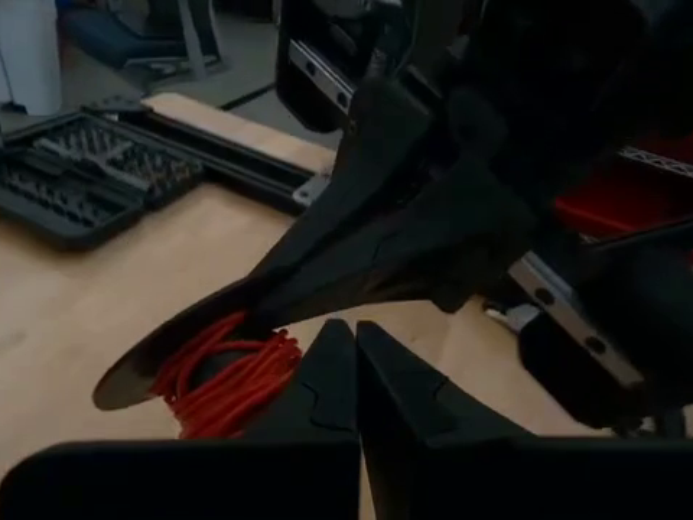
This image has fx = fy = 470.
In the actual world, pixel 666,408 is how far from pixel 365,298?
Answer:
92mm
pixel 666,408 further from lens than pixel 246,185
Answer:
No
Please compute the straight-line distance between pixel 246,185 and pixel 246,376.
Answer:
402mm
Distance between pixel 9,361 and pixel 520,188 please
Answer:
315mm
